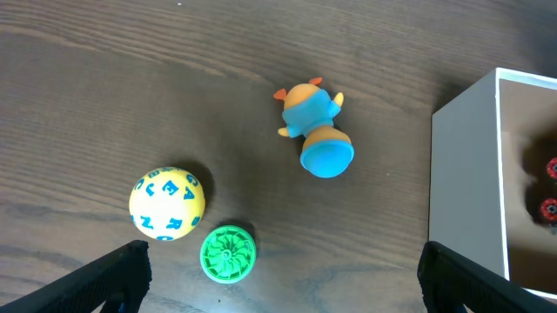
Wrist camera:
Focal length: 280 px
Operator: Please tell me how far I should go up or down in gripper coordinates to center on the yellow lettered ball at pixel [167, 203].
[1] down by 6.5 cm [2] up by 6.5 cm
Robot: [1]
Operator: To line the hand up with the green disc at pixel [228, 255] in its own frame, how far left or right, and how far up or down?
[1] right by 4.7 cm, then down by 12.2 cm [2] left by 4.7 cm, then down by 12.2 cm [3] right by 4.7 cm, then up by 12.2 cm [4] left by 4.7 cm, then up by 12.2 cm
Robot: [2]
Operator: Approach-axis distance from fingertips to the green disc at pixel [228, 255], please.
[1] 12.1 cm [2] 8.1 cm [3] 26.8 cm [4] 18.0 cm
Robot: [1]
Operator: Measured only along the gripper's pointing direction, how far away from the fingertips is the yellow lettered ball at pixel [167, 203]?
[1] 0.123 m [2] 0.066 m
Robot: [1]
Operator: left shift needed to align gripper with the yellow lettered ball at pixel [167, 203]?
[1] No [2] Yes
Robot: [2]
